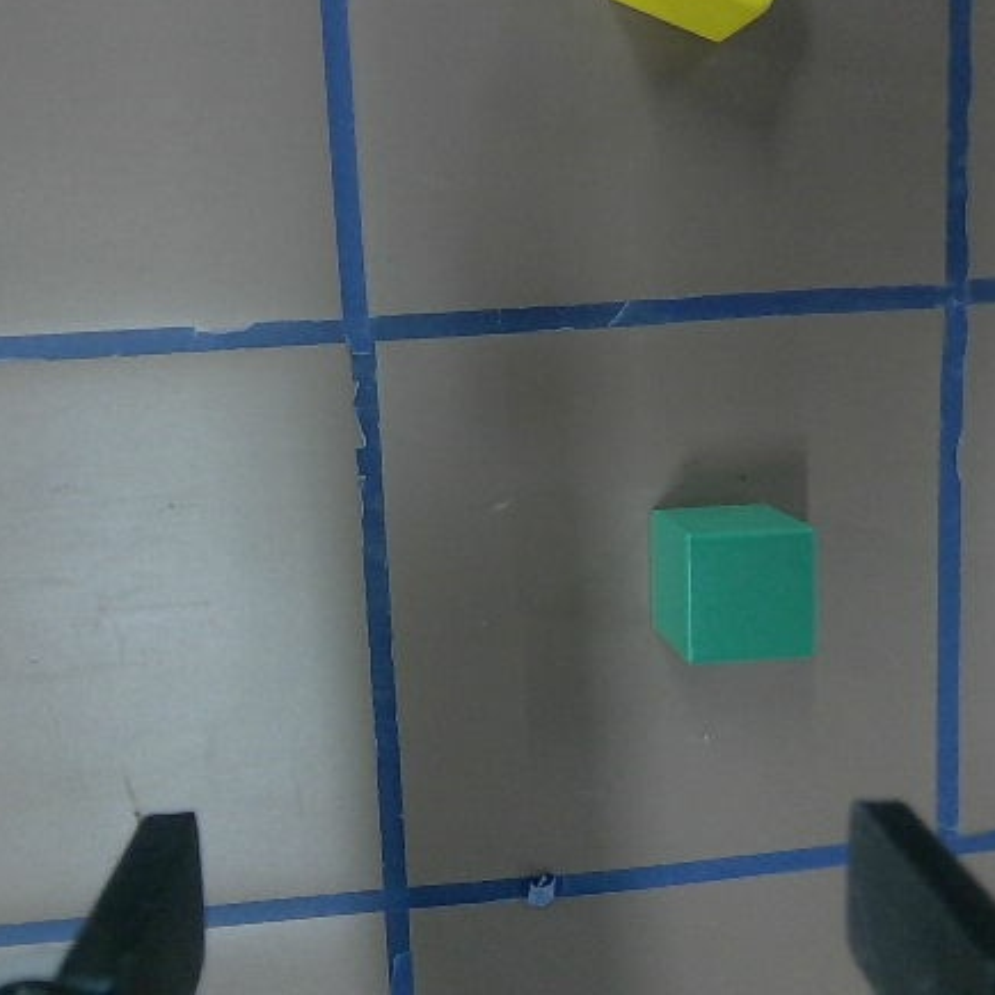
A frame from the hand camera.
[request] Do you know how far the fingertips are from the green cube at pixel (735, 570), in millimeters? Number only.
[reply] 247
